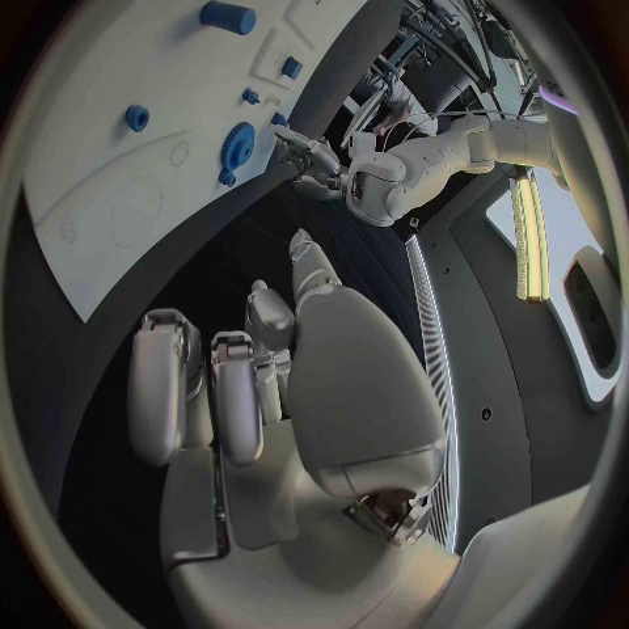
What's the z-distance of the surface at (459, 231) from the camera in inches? 67
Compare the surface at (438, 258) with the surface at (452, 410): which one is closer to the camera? surface at (452, 410)
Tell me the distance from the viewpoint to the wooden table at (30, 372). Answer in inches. no wooden table visible
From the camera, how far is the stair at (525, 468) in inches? stair not found
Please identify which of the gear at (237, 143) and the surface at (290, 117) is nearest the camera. gear at (237, 143)
